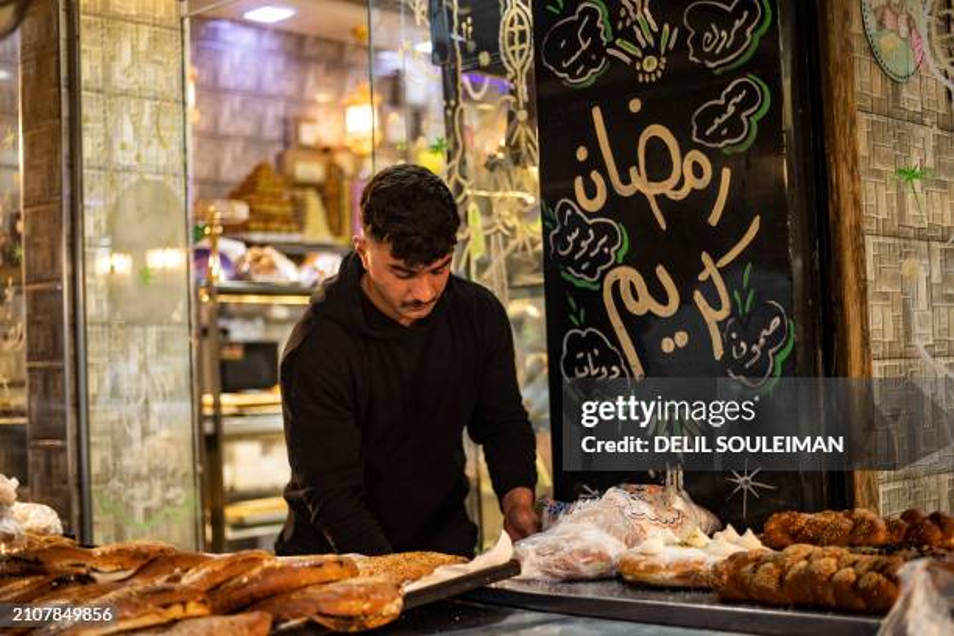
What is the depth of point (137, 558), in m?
2.078
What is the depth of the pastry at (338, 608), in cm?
181.4
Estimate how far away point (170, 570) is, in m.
2.029
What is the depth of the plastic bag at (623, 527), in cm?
244.1
